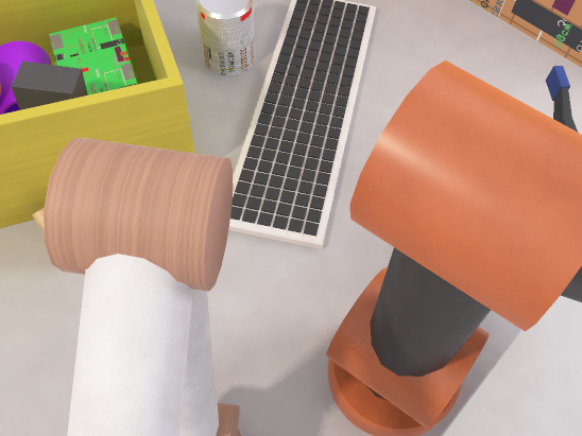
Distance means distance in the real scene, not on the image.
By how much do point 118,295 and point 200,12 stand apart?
0.610m

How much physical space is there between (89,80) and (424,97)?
23.13 inches

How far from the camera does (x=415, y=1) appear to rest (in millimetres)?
1001

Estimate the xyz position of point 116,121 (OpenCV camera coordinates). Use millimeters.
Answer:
(-186, -103, 683)

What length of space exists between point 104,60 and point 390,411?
0.553 meters

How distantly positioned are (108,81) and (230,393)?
41.4 centimetres

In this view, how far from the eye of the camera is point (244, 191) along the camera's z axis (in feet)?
2.573

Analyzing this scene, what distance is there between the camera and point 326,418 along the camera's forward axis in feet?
2.164

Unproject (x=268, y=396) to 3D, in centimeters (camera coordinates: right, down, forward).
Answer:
(-2.4, 19.0, 67.1)

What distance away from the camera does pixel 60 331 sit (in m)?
0.703

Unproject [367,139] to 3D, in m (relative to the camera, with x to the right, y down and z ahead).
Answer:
(0.105, -0.107, 0.854)

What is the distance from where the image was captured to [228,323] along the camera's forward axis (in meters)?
0.712

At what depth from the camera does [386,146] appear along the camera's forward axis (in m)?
0.322

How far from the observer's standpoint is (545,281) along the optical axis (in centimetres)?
29.9

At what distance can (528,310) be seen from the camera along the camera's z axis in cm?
31.4

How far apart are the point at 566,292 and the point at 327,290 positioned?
360mm

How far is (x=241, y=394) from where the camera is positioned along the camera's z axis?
2.203ft
